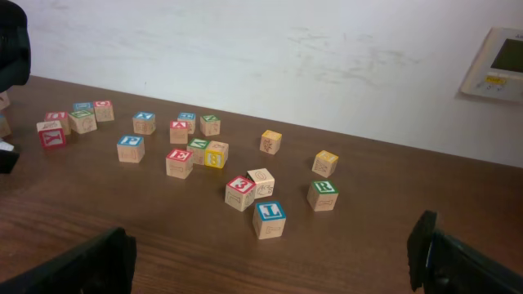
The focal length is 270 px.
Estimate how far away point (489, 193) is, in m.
0.487
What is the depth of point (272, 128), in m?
0.593
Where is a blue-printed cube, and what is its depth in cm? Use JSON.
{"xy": [129, 146], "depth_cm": 39.6}
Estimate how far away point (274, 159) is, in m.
0.482
